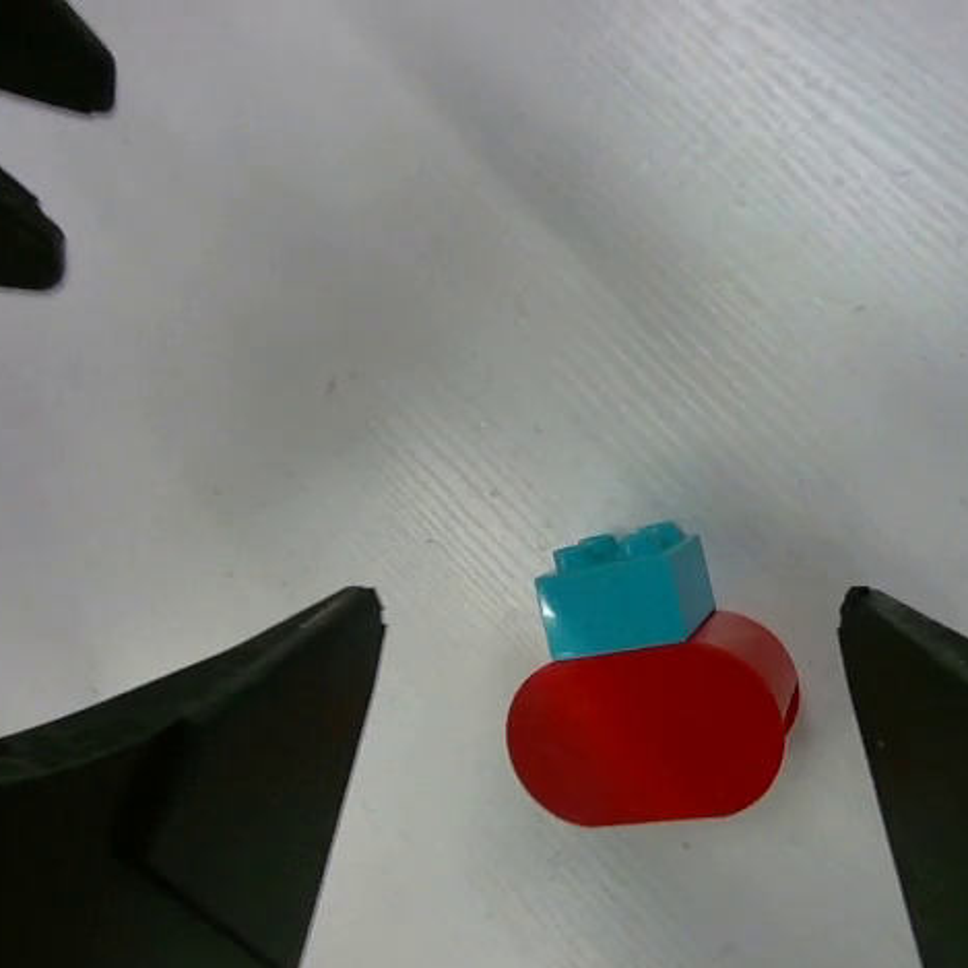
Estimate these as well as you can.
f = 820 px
**In order to align with the red half-round lego at <657, 733>, should the arm translate left or right?**
Right, judging by the image.

**What's the approach distance from the fingertips to the teal lego at <616, 593>? Report lengths in mm.**
Around 15 mm forward.

**Determine the left-right offset of the teal lego at <616, 593> from the fingertips. Report lengths in mm.**
Roughly 2 mm right.

